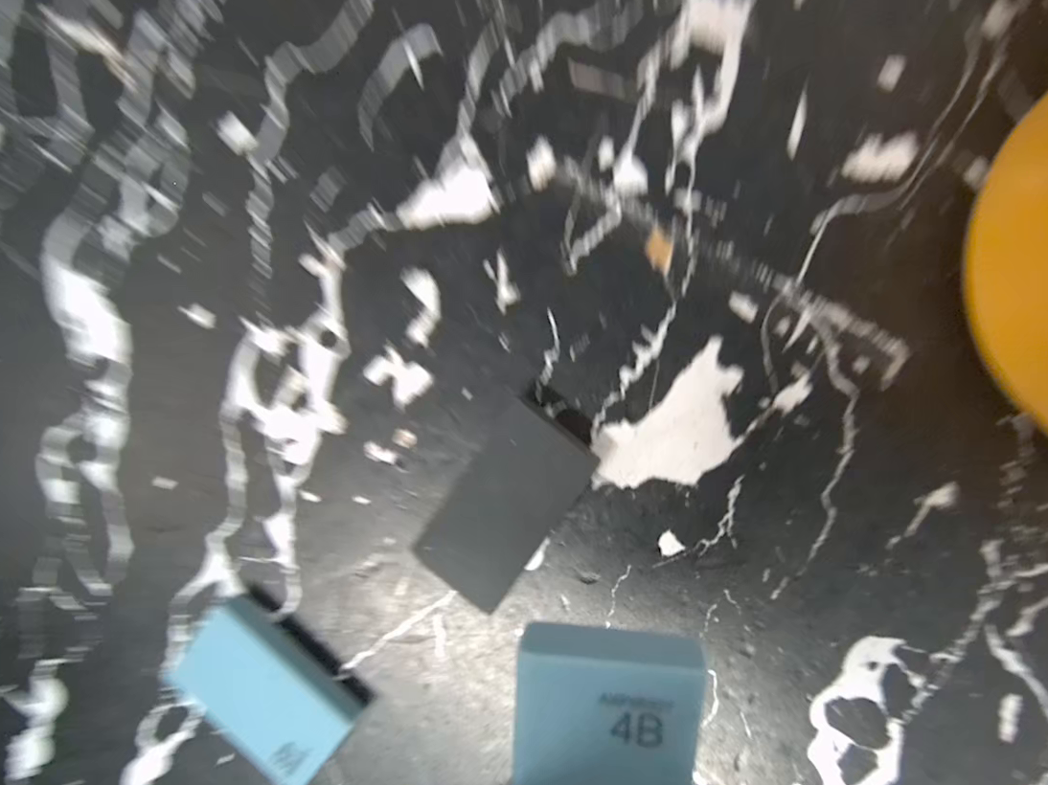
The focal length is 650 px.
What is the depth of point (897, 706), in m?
0.158
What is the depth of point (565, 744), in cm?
8.0
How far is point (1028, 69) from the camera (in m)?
0.142
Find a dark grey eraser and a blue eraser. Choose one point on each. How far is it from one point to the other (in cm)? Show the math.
Dark grey eraser: at (512, 492), depth ≈ 15.1 cm
Blue eraser: at (608, 688), depth ≈ 7.9 cm
Offset across the image ≈ 2.8 cm
Depth offset = 15.1 − 7.9 = 7.2 cm
Straight-line distance = √(offset across the image² + depth offset²) = √(2.8² + 7.2²) = 7.7 cm
